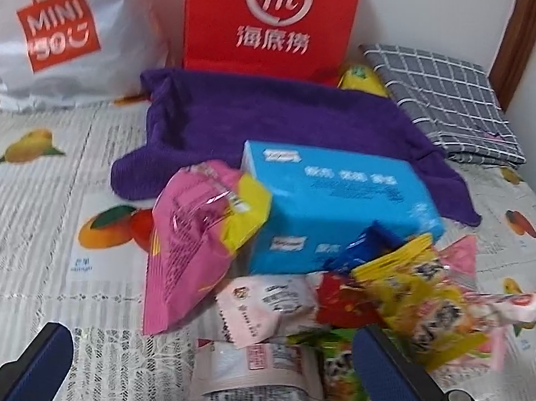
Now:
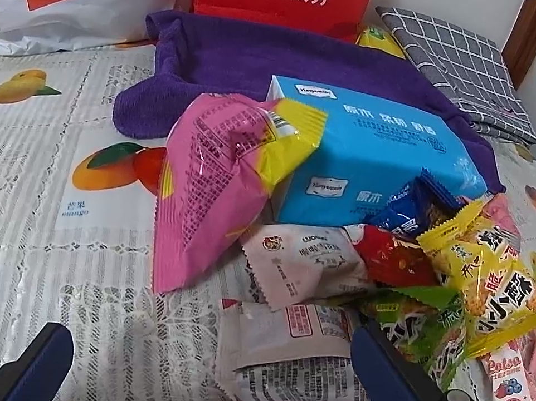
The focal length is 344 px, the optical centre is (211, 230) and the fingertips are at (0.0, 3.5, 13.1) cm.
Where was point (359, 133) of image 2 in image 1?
[315, 195]
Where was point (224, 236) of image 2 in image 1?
[197, 291]
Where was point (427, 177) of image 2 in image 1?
[379, 227]
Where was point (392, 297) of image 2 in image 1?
[333, 337]
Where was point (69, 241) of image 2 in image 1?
[78, 292]
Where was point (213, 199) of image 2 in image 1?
[186, 262]
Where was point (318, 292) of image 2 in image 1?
[278, 332]
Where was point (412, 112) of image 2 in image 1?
[376, 161]
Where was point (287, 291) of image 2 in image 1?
[249, 332]
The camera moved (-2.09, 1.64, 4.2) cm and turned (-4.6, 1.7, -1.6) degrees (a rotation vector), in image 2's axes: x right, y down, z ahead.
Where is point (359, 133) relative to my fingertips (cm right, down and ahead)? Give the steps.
Same point in image 1: (315, 195)
Lens distortion: too large to triangulate
Depth ≈ 18.0 cm
Right of the camera ≈ 8.5 cm
Down from the camera ≈ -5.6 cm
From the fingertips = (right, down, depth) - fingertips = (8.5, -5.6, 18.0) - (0.0, 3.5, 13.1) = (8.5, -9.1, 4.9) cm
Would the fingertips close on that exact spot? no
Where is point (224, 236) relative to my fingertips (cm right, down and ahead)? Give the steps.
Same point in image 1: (197, 291)
Lens distortion: small
Corrected for the turn = (197, 291) rotated by (4.6, -1.7, 1.6) degrees = (186, 262)
Parallax in x = 186 - 224 = -38 px
Pixels from centre = 186 - 211 = -25 px
Depth = (focal length · move right - pixels from centre · move ahead) / parallax = (344 · (-2.09) - (-25) · 4.2) / (-38) = (-718.96 - (-105)) / (-38) = -613.96 / (-38) = 16.2 cm
Right of the camera = (x - centre x) · depth / focal length = (224 - 211) · 16.2 / 344 = 0.6 cm
Down from the camera = (y - centre y) · depth / focal length = (236 - 230) · 16.2 / 344 = 0.3 cm
From the fingertips = (right, down, depth) - fingertips = (0.6, 0.3, 16.2) - (0.0, 3.5, 13.1) = (0.6, -3.2, 3.1) cm
Would the fingertips close on that exact spot? no
